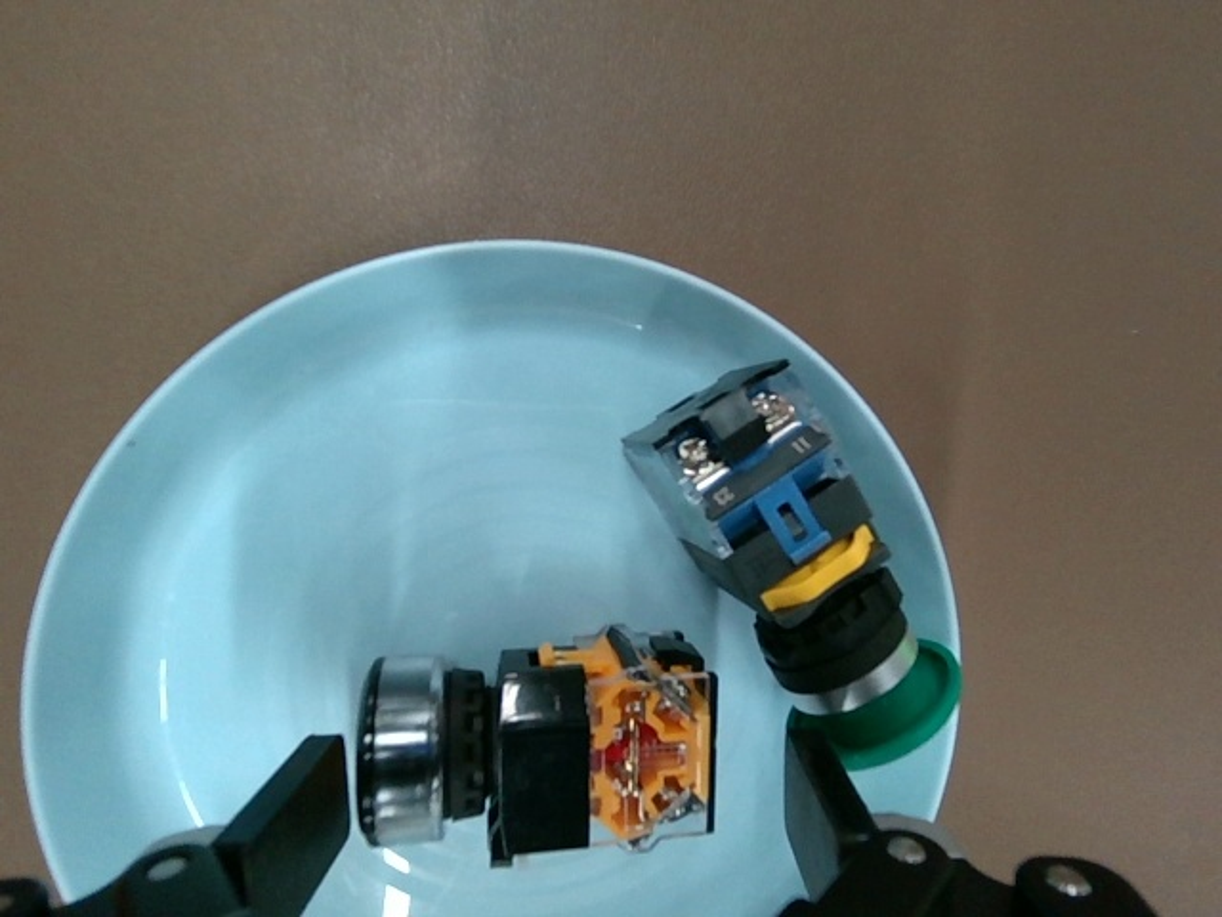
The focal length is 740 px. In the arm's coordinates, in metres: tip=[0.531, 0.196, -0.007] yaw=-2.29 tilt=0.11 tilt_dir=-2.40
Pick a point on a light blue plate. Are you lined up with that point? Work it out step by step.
Light blue plate: pixel (287, 497)
Going straight down, the gripper lands at: (570, 746)
Gap right in the image ≈ -0.058 m
Gap up in the image ≈ 0.057 m
Image right, in the arm's axes = (cos(yaw), sin(yaw)) = (cos(-2.29), sin(-2.29)) = (-0.659, -0.752)
Image up, in the arm's axes = (-sin(yaw), cos(yaw)) = (0.752, -0.659)
Move = gap right × image right + gap up × image up = -0.058 × (-0.659, -0.752) + 0.057 × (0.752, -0.659) = (0.081, 0.006) m
New position = tip + move = (0.531, 0.196) + (0.081, 0.006) = (0.612, 0.202) m
Distance to move = √(0.081² + 0.006²) = 0.081 m
Lined up (within 0.02 m)? 0.081 ≥ 0.02, so no
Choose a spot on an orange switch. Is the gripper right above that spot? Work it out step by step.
Orange switch: pixel (573, 755)
Going straight down, the gripper lands at: (570, 746)
Gap right in the image ≈ 0.000 m
Gap up in the image ≈ 0.011 m
Image right, in the arm's axes = (cos(yaw), sin(yaw)) = (cos(-2.29), sin(-2.29)) = (-0.659, -0.752)
Image up, in the arm's axes = (-sin(yaw), cos(yaw)) = (0.752, -0.659)
Move = gap right × image right + gap up × image up = 0.000 × (-0.659, -0.752) + 0.011 × (0.752, -0.659) = (0.008, -0.007) m
New position = tip + move = (0.531, 0.196) + (0.008, -0.007) = (0.539, 0.189) m
Distance to move = √(0.008² + (-0.007)²) = 0.011 m
Lined up (within 0.02 m)? 0.011 < 0.02, so yes
